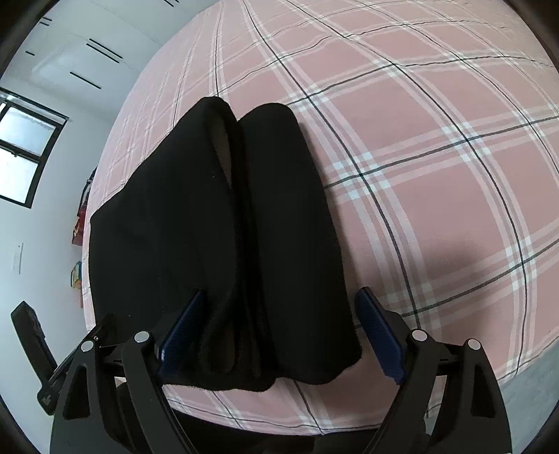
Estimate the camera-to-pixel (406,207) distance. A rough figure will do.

about 4 inches

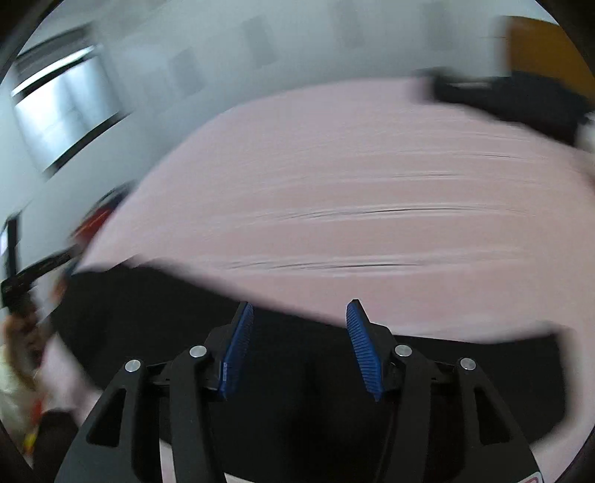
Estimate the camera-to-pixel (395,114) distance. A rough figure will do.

about 21 inches

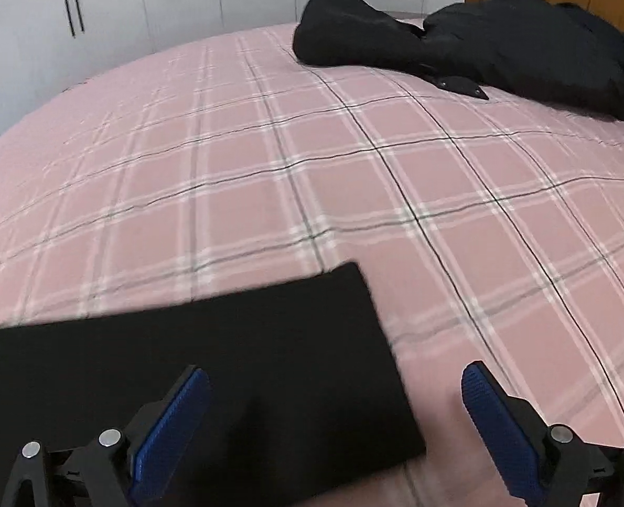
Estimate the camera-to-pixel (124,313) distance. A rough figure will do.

about 7 inches

